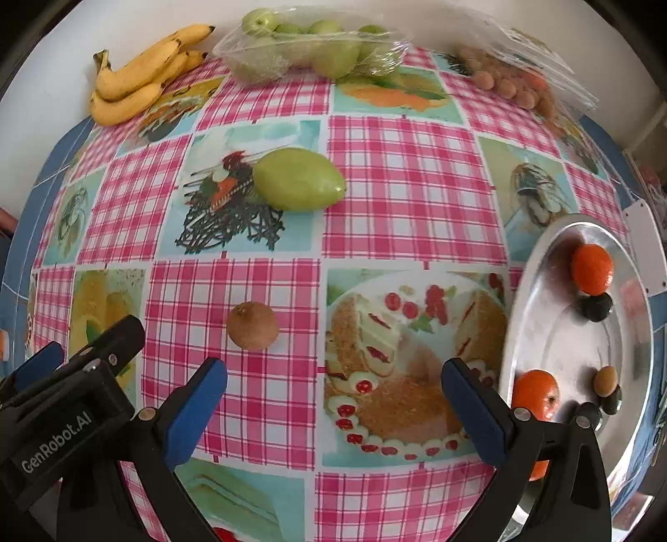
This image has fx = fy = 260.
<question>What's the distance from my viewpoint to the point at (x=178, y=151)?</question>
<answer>17.7 centimeters.</answer>
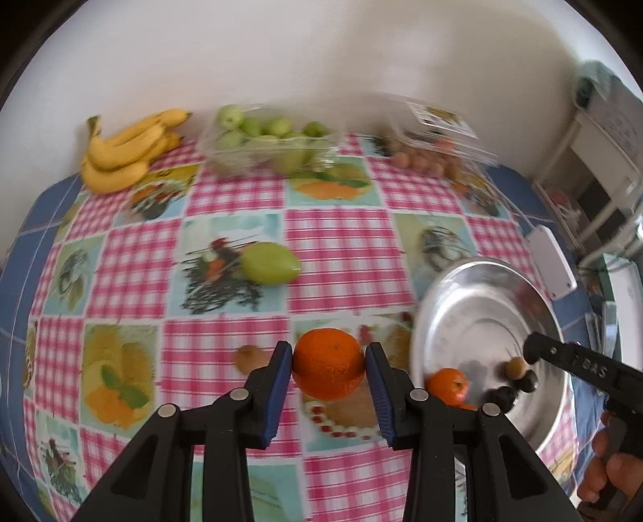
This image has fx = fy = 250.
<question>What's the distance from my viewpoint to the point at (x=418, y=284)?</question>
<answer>25.0 centimeters.</answer>
